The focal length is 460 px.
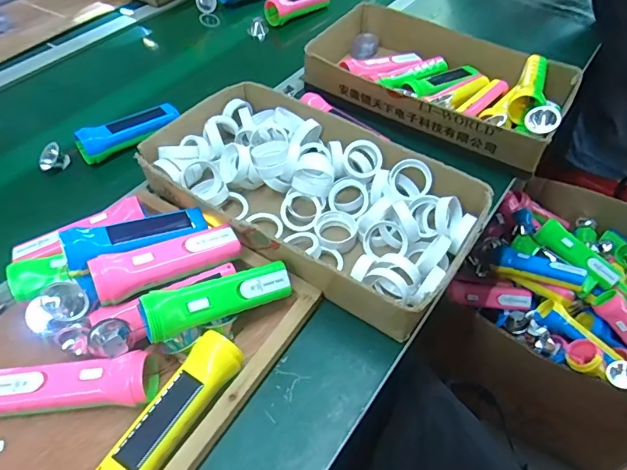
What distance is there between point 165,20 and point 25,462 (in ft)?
2.994

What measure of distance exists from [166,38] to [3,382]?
2.757ft

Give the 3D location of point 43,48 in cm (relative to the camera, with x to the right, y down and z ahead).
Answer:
(-53.4, -37.0, 92.8)

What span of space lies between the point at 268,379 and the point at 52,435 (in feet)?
0.686

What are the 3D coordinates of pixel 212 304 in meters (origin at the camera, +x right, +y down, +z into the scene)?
(-0.103, 0.071, 0.475)

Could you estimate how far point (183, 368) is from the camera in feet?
1.478

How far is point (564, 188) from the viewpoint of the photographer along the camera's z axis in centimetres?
102.3

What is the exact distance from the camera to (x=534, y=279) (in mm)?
821

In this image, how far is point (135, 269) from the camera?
1.575 ft

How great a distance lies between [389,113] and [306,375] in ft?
1.427

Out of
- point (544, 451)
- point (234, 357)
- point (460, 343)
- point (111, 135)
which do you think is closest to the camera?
point (234, 357)

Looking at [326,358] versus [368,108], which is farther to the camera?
[368,108]

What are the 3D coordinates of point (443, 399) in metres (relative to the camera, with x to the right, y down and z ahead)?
(0.162, 0.205, 0.574)

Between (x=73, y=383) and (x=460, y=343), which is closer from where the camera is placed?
(x=73, y=383)

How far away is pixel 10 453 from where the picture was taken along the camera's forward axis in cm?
43.5

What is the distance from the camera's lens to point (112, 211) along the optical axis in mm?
571

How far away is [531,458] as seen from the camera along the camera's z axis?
1.095 meters

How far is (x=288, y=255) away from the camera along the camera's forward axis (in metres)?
0.524

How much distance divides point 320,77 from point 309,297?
16.09 inches

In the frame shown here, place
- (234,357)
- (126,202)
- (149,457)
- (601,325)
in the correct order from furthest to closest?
(601,325) > (126,202) > (234,357) > (149,457)

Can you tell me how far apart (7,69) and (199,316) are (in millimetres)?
712

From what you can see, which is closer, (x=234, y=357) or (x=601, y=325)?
(x=234, y=357)

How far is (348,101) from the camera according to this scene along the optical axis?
2.491 feet
